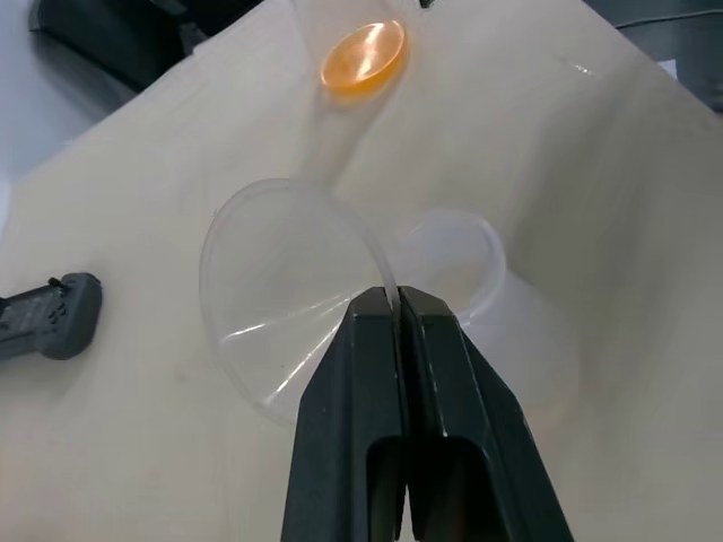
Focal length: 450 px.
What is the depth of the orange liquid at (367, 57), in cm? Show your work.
Actual span ~ 10.4 cm
Opposite edges: (330, 92), (402, 27)
Apparent span = sqrt((402 - 330)**2 + (92 - 27)**2) = 97 px
Depth = focal length * actual span / apparent span = 450 * 10.4 / 97 = 48.2 cm
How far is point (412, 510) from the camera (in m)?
0.068
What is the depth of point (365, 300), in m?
0.084
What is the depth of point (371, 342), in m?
0.070
